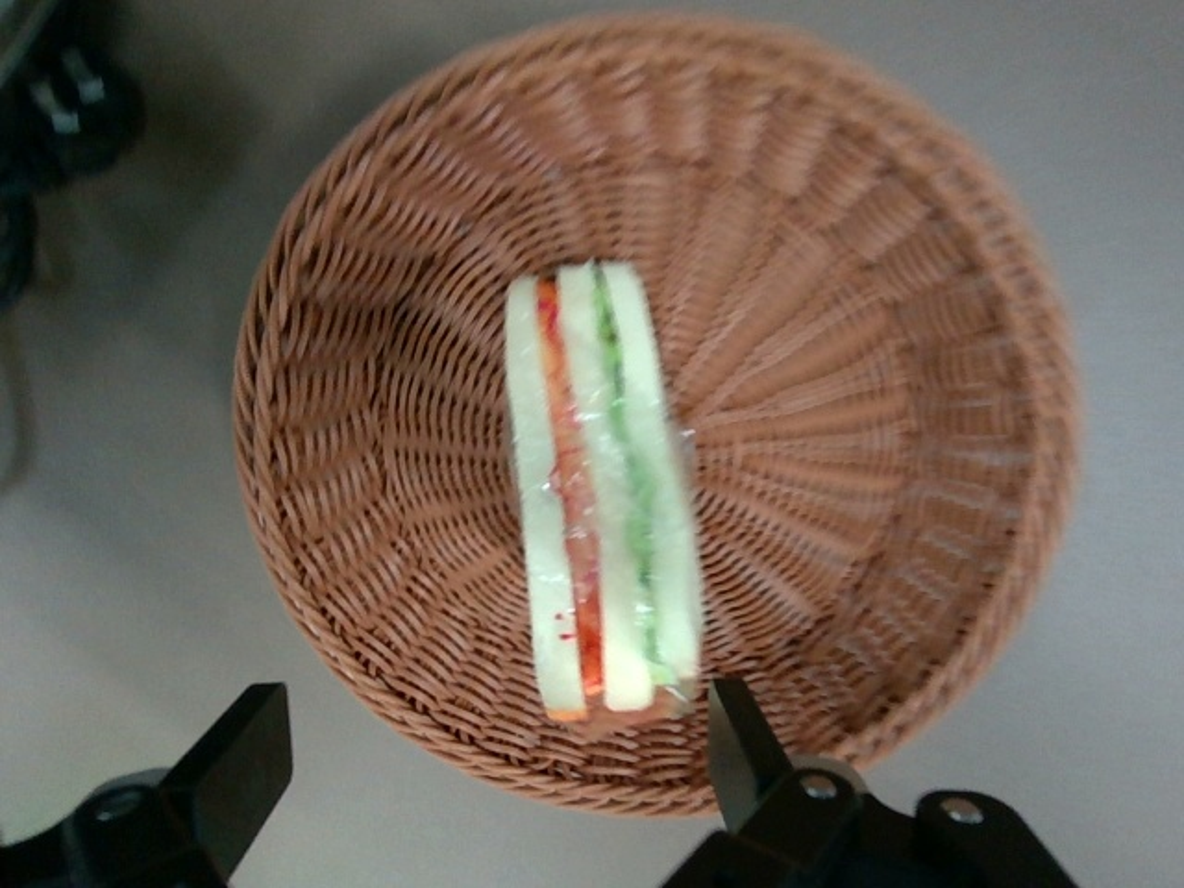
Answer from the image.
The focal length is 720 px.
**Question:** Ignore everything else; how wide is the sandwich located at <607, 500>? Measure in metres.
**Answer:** About 0.051 metres.

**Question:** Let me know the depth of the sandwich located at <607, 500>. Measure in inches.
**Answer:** About 8.3 inches.

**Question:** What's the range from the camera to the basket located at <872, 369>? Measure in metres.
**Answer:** About 0.271 metres.

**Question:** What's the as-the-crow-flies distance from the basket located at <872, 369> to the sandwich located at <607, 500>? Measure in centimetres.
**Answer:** About 12.6 centimetres.

